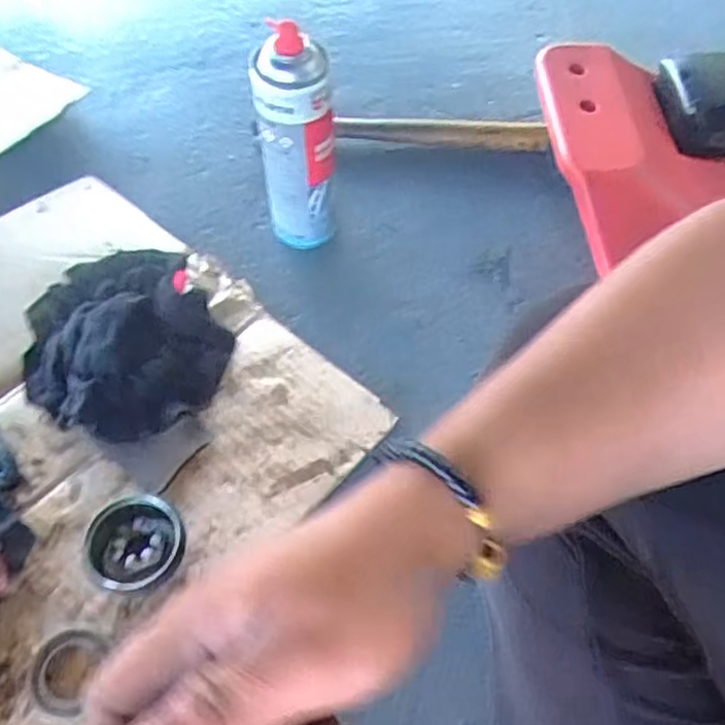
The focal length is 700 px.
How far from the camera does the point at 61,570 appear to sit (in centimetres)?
53.8

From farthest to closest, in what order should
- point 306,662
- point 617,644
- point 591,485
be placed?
point 617,644 > point 591,485 > point 306,662

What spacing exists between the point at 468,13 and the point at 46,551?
778 mm

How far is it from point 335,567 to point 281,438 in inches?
14.86

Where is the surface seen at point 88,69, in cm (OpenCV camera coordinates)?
(-32.5, -34.7, 83.5)

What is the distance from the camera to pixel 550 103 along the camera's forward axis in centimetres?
64.5

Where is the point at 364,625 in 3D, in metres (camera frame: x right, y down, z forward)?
(0.000, 0.079, 0.210)

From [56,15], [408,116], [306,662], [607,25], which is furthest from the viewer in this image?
[56,15]

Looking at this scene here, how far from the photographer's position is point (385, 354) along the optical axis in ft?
2.110

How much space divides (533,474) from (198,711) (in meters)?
0.136

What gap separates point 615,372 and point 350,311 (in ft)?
1.364

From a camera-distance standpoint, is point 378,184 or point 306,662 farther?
point 378,184

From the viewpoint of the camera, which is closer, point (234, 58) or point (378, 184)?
point (378, 184)

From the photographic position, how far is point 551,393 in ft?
0.854

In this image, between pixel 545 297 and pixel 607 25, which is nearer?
pixel 545 297

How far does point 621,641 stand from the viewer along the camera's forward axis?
337 millimetres

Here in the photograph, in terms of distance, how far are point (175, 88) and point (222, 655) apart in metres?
0.763

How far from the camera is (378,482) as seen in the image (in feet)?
0.818

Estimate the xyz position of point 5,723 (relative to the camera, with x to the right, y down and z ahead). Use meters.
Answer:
(-0.245, 0.248, 0.483)

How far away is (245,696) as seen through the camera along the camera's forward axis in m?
0.196

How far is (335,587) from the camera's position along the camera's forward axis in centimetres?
21.4

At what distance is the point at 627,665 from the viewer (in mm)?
336

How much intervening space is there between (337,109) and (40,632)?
1.871 ft
